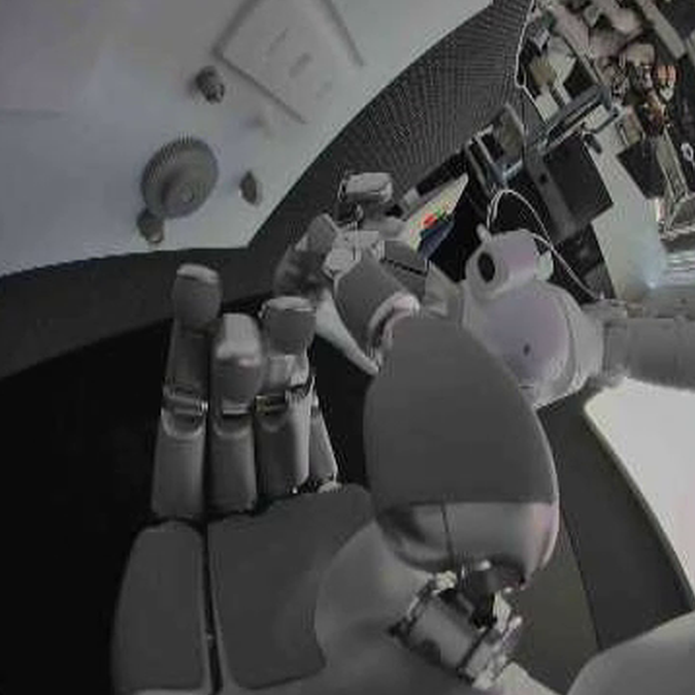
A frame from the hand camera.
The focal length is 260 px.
The photo places pixel (195, 96) at a depth of 11.1 cm.
As the crow flies, pixel (274, 210) to pixel (109, 294) is 20.3 cm.
The direct distance between pixel (144, 107) and pixel (165, 249) works out to 13.4 cm.
Between pixel (164, 156) and pixel (165, 249), the one that lies farther from the camera is pixel (165, 249).
Pixel (113, 301) appears at a camera distance of 20.3 cm.
Looking at pixel (109, 294) and pixel (144, 107), what sits nearer the lens is pixel (144, 107).
Along the camera's viewing axis, pixel (274, 210) is 29.7 cm out.
